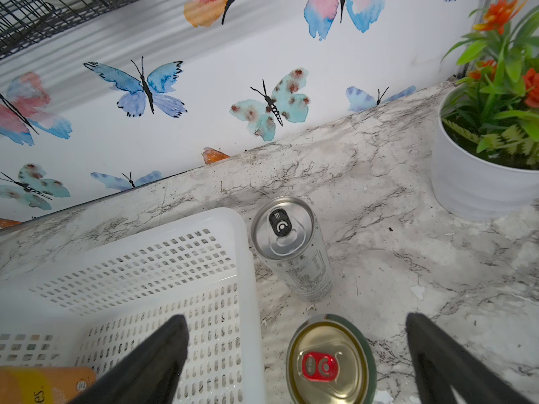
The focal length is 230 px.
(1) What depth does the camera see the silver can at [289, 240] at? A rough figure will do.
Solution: Around 17 cm.
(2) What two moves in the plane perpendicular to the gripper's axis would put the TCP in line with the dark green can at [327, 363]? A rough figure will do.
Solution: 2 cm right and 7 cm down.
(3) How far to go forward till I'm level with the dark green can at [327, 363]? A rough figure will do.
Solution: Around 3 cm.
